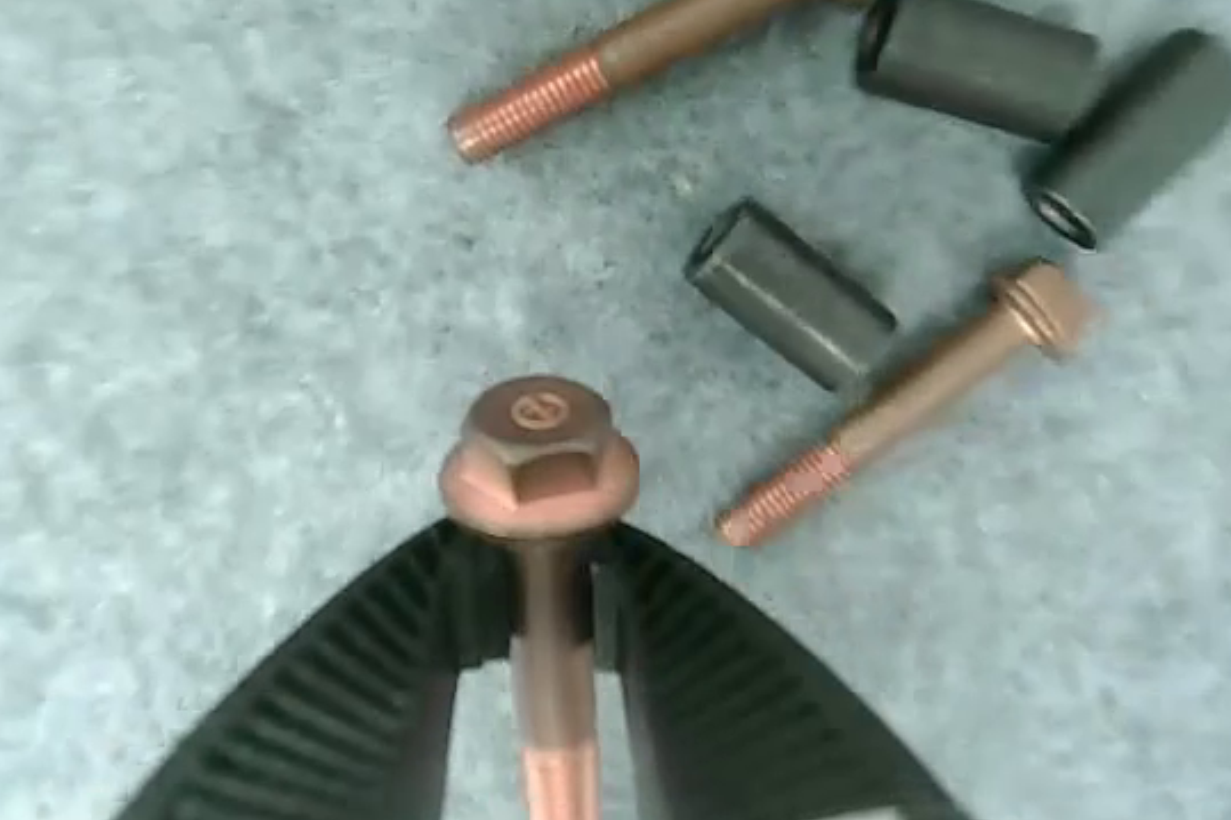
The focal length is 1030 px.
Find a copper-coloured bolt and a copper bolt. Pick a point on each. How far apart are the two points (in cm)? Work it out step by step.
Copper-coloured bolt: at (540, 476), depth ≈ 11.1 cm
Copper bolt: at (1042, 311), depth ≈ 17.4 cm
Gap in the image plane ≈ 8.4 cm
Depth gap = 17.4 − 11.1 = 6.3 cm
Straight-line distance = √(gap in the image plane² + depth gap²) = √(8.4² + 6.3²) = 10.5 cm
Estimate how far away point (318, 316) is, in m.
0.185
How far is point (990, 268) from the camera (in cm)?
18.6
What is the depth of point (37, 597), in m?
0.198
